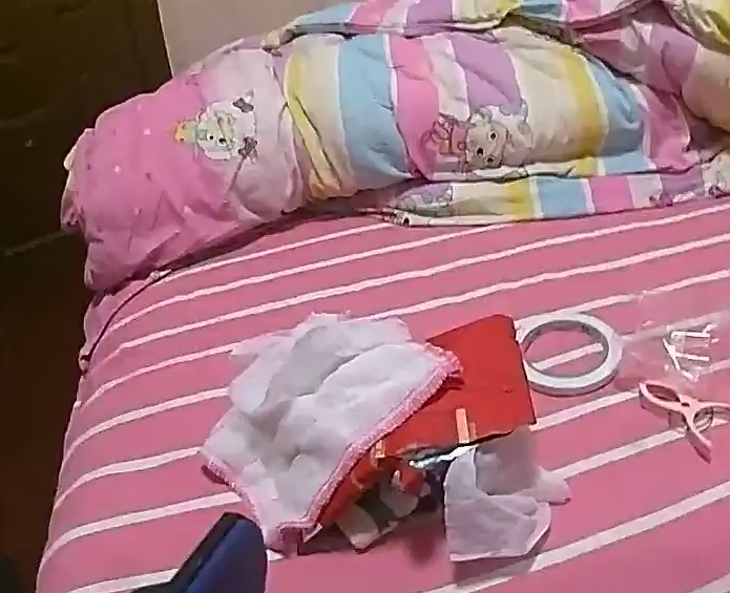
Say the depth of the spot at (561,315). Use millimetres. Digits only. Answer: 603
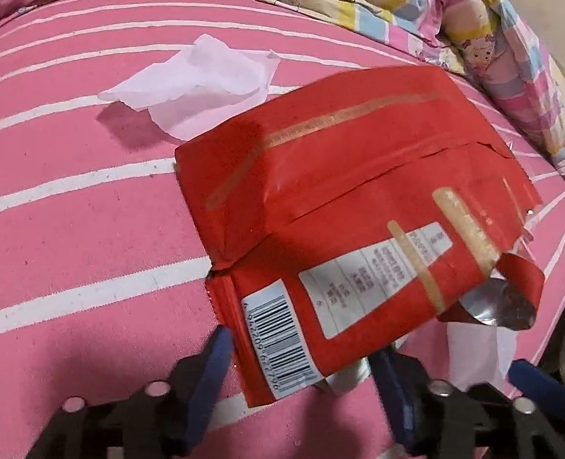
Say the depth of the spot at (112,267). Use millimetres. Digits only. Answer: 121
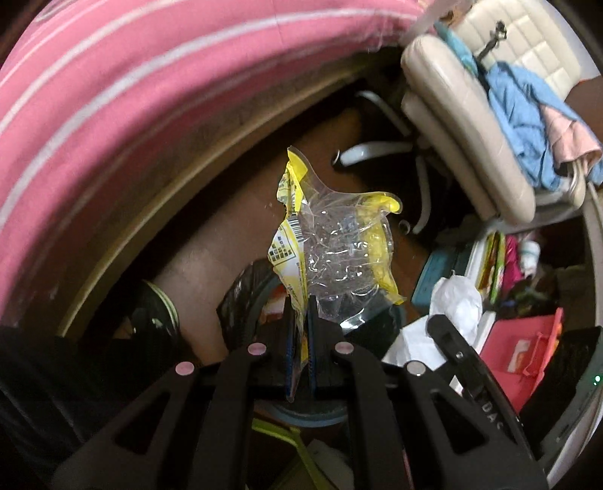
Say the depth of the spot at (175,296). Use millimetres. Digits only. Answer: 494
